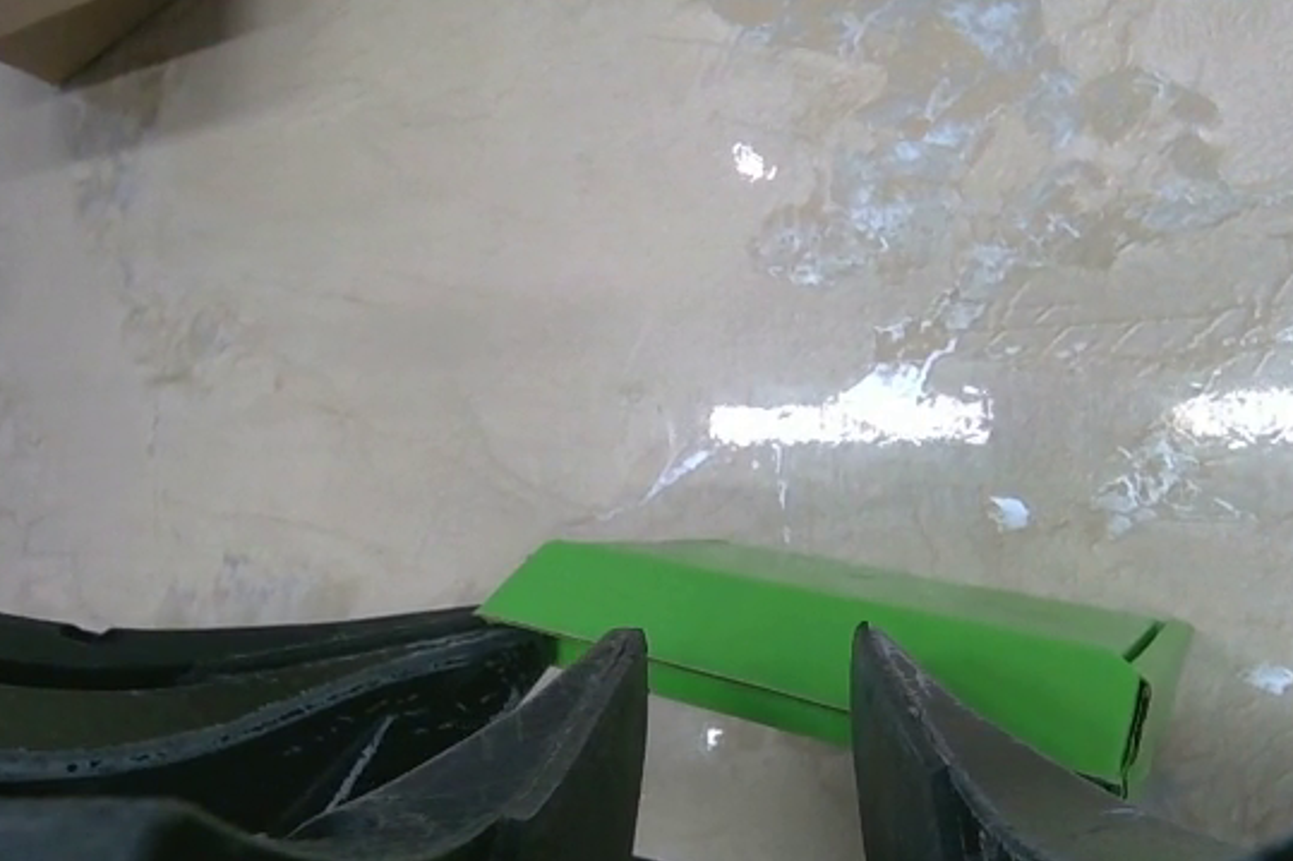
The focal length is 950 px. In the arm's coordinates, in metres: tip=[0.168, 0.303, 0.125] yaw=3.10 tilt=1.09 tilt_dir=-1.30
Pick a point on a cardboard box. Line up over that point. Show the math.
Cardboard box: at (49, 10)
Spot straight below the gripper: (805, 654)
Offset right in the image ≈ -0.317 m
Offset up in the image ≈ 0.241 m
Image right, in the arm's axes = (cos(yaw), sin(yaw)) = (cos(3.10), sin(3.10)) = (-0.999, 0.042)
Image up, in the arm's axes = (-sin(yaw), cos(yaw)) = (-0.042, -0.999)
Move = offset right × image right + offset up × image up = -0.317 × (-0.999, 0.042) + 0.241 × (-0.042, -0.999) = (0.307, -0.254) m
Goal = tip + move = (0.168, 0.303) + (0.307, -0.254) = (0.475, 0.049) m
Distance to move = √(0.307² + (-0.254)²) = 0.398 m
Lined up before moving (within 0.02 m)? 0.398 ≥ 0.02, so no
